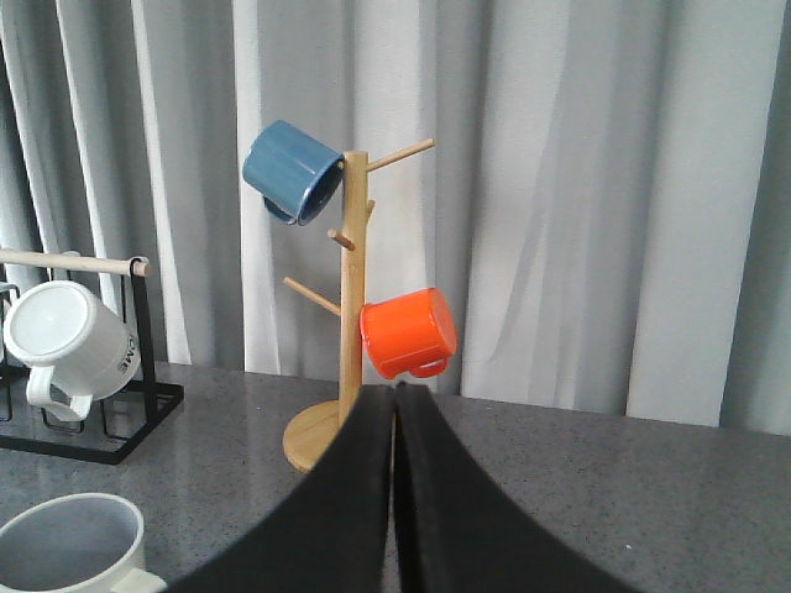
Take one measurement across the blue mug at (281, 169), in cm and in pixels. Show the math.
Actual size ≈ 7.9 cm
Edge pixels: (251, 152), (329, 197)
Size in pixels = √((329 - 251)² + (197 - 152)²) = 90 px
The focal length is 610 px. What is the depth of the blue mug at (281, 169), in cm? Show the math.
Distance = focal length · actual size / size in pixels = 610 · 7.9 / 90 = 53.5 cm
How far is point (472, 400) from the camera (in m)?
0.703
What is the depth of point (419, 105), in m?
0.625
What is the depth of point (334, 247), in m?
0.716
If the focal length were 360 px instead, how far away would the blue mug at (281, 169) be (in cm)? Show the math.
Distance = focal length · actual size / size in pixels = 360 · 7.9 / 90 = 31.6 cm
